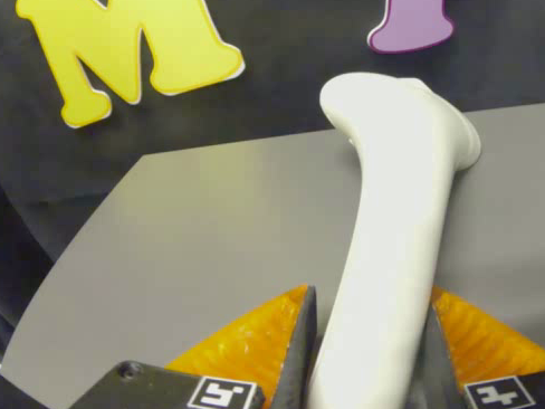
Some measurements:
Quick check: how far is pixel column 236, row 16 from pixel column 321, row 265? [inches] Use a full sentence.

From pixel column 236, row 16 to pixel column 321, row 265 it is 17.0 inches.

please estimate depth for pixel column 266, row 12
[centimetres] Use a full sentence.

The estimated depth of pixel column 266, row 12 from the camera is 43.8 centimetres.

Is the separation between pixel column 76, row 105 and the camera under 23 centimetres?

No.

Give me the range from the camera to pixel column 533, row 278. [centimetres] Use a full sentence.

Pixel column 533, row 278 lies at roughly 12.9 centimetres from the camera.

